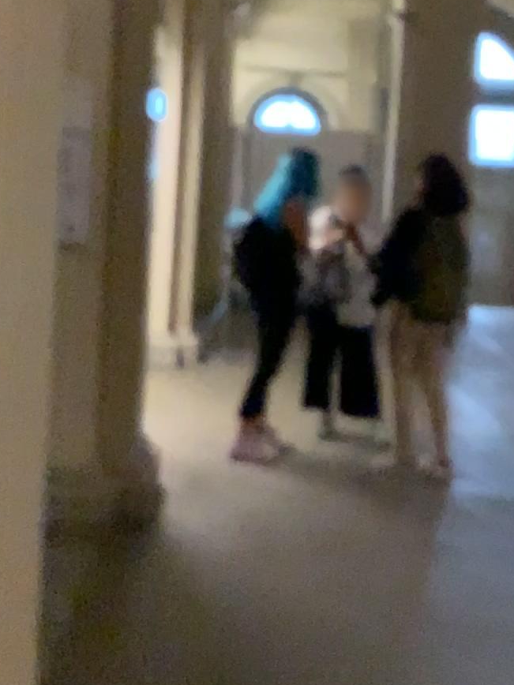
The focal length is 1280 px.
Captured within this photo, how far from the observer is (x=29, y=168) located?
63.6 inches

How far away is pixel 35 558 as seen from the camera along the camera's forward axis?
1845 millimetres

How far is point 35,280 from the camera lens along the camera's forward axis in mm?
1719

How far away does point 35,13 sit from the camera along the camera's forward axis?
5.14ft
